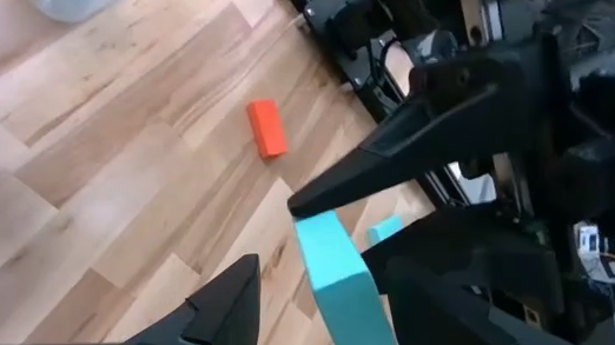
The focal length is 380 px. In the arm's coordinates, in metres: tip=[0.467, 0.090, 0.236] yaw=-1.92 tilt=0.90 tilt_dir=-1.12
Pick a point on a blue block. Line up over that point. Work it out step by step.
Blue block: pixel (344, 290)
Going straight down, the gripper lands at: (336, 276)
Gap right in the picture ~ -0.008 m, ignoring height (the point only appears right of the landing spot because of the viewpoint)
Gap up in the picture ~ -0.005 m
Picture right, in the arm's axes = (cos(yaw), sin(yaw)) = (cos(-1.92), sin(-1.92)) = (-0.342, -0.940)
Picture up, in the arm's axes = (-sin(yaw), cos(yaw)) = (0.940, -0.342)
Move = gap right * picture right + gap up * picture up = -0.008 * (-0.342, -0.940) + (-0.005) * (0.940, -0.342) = (-0.002, 0.009) m
Goal = tip + move = (0.467, 0.090) + (-0.002, 0.009) = (0.465, 0.099) m
Length of the move = sqrt((-0.002)**2 + 0.009**2) = 0.009 m
Lined up before the move (within 0.02 m)? 0.009 < 0.02, so yes
